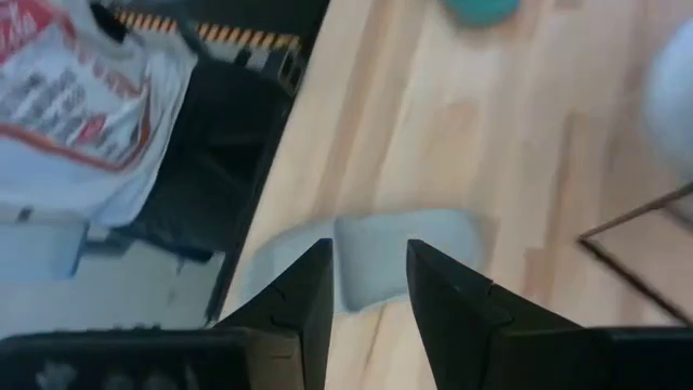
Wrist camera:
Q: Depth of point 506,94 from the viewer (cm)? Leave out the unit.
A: 39.8
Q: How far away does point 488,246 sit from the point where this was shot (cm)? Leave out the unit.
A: 35.9
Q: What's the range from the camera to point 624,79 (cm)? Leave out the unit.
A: 37.0
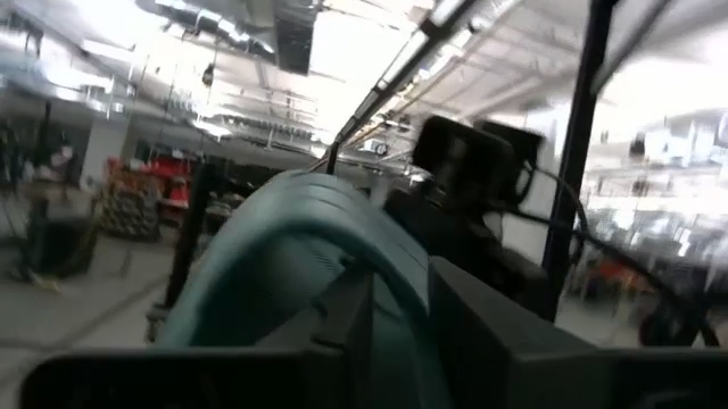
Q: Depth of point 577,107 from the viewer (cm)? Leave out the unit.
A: 74.9
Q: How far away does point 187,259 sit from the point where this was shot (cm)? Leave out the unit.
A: 99.2
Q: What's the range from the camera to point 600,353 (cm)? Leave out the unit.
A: 4.0
